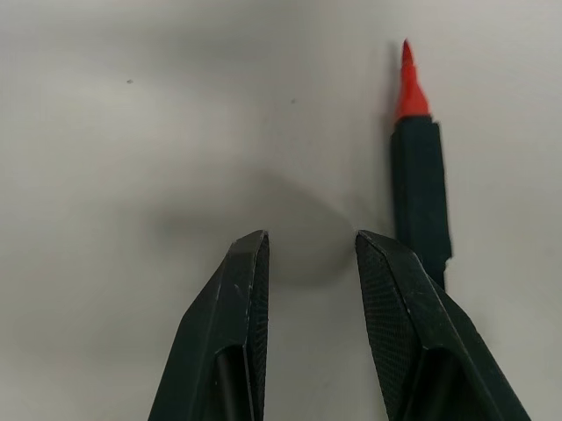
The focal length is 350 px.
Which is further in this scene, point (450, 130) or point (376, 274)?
point (450, 130)

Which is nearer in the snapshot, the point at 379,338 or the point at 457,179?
the point at 379,338

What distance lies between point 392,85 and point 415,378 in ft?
0.274

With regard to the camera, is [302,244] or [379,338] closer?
[379,338]

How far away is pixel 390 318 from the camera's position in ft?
0.228

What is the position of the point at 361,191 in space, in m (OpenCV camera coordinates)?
(0.024, -0.006, 0.102)

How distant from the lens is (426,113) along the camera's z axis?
3.94 inches

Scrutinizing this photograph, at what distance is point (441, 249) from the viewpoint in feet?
0.298

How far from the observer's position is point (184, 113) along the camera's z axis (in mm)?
101

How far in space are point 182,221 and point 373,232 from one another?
0.053 m

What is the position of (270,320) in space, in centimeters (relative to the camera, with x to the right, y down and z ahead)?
(-0.3, 2.8, 9.1)

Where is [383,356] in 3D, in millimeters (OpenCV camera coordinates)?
(22, 30, 73)

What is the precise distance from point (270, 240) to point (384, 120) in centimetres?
5.0

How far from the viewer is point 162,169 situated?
0.099m

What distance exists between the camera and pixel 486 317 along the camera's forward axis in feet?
0.314

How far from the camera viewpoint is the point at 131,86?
0.330 feet

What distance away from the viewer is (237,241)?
0.269ft

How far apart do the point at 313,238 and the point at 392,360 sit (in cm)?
4.1

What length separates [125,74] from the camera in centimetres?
10.1

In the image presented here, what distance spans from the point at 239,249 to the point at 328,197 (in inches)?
1.39

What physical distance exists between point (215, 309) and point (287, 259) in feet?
0.119
